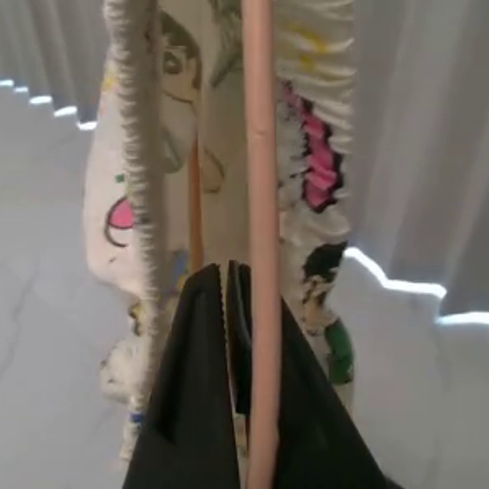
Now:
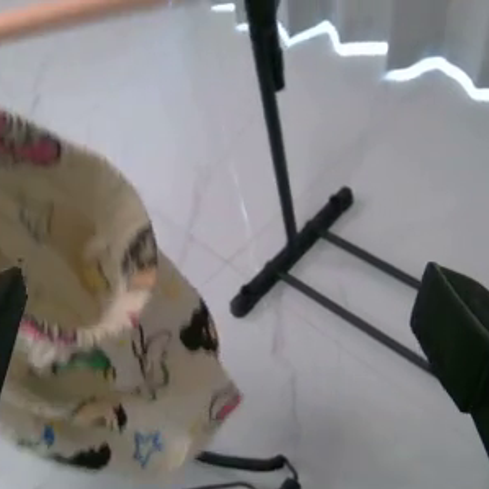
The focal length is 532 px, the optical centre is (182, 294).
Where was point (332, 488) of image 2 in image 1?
out of view
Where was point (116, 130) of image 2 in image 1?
[62, 266]
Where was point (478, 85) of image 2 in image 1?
[390, 277]
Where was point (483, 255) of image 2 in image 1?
[396, 428]
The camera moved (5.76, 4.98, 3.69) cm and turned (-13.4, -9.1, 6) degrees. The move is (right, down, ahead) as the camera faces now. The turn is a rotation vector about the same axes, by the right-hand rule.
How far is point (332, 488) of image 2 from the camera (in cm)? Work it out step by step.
Match in image 1: out of view, so can't triangulate
Depth by eye ≈ 94.5 cm
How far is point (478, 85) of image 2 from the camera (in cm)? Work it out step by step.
Match in image 1: (390, 277)
Lens distortion: small
Corrected for the turn = (390, 277) rotated by (13.4, 9.1, -6) degrees = (496, 113)
Disparity in y = 113 − 85 = 28 px
Pixels from centre = 113 − 294 = -181 px
Depth = (focal length × move down − pixels from centre × move ahead) / disparity = (532 × 4.98 − (-181) × 3.69) / 28 = (2649.36 − (-667.89)) / 28 = 3317.25 / 28 = 118.5 cm
